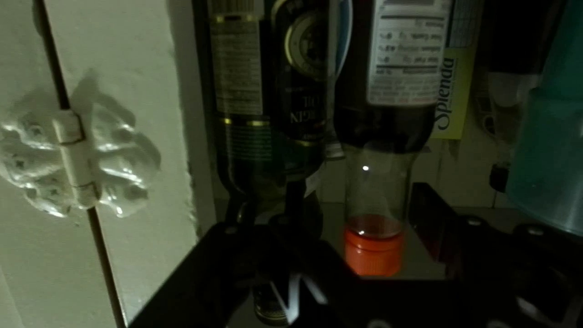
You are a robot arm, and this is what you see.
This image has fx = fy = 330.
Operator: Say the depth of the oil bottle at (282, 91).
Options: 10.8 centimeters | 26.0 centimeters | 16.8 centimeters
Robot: 16.8 centimeters
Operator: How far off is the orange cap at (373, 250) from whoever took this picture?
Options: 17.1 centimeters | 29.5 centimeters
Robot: 17.1 centimeters
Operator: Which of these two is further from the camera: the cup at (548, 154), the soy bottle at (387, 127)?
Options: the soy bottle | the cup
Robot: the cup
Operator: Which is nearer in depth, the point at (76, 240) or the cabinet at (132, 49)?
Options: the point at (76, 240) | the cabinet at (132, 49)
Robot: the cabinet at (132, 49)
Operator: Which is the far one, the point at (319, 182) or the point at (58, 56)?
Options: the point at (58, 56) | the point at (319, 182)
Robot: the point at (319, 182)
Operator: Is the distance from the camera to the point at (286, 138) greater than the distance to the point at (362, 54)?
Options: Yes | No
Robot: Yes
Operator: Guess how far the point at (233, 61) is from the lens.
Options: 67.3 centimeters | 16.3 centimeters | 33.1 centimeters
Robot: 16.3 centimeters
